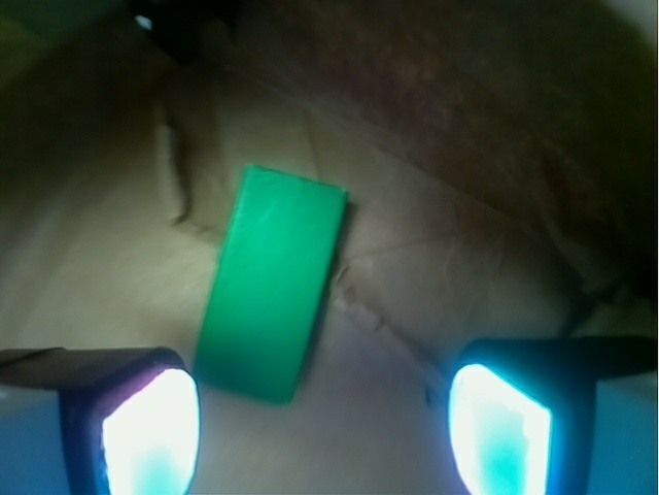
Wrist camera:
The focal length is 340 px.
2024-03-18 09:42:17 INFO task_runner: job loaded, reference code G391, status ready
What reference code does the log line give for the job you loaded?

G391

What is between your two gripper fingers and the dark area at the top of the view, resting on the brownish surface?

A green rectangular block is resting on the brownish surface.

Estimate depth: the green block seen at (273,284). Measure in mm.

95

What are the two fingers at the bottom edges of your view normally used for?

They are normally used for gripping and holding objects.

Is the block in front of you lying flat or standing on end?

Lying flat

